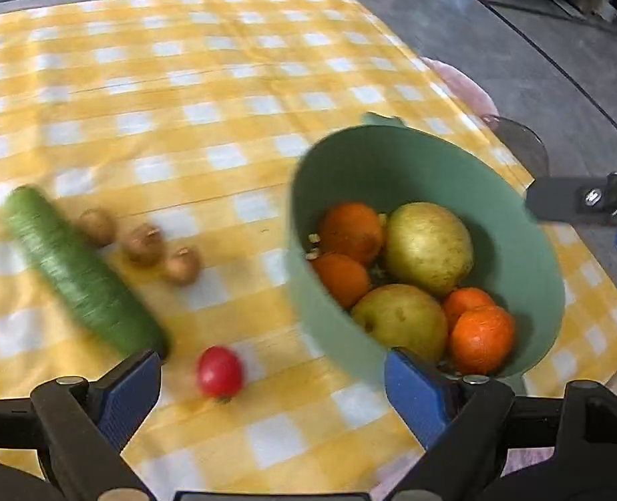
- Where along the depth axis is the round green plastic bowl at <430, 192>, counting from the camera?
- Close to 15.0 inches.
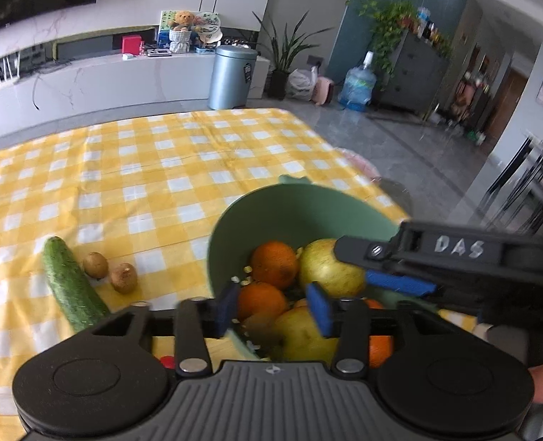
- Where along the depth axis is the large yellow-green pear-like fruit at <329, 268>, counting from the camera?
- Close to 8.9 inches.
